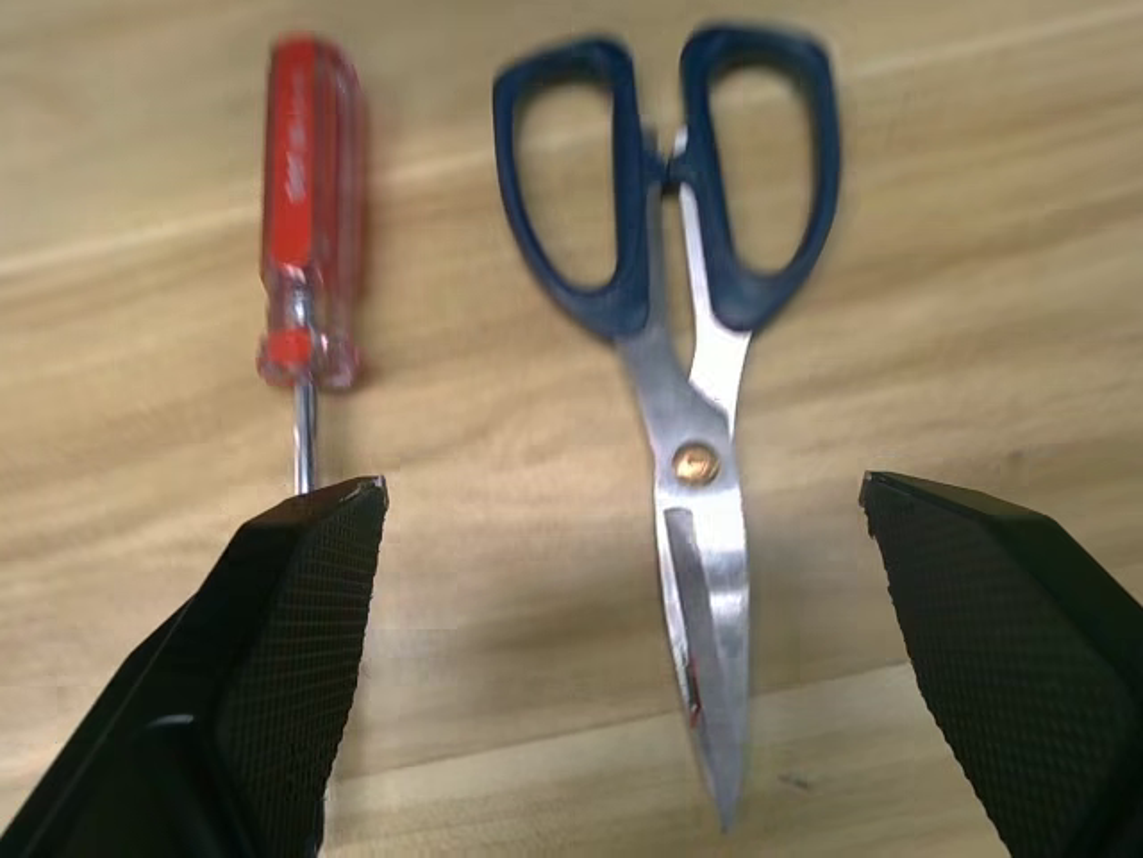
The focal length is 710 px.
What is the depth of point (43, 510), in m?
0.174
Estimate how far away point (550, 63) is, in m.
0.179
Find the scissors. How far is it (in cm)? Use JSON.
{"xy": [688, 410], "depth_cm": 15.7}
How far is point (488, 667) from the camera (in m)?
0.155
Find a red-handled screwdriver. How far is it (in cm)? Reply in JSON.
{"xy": [315, 111], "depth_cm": 16.8}
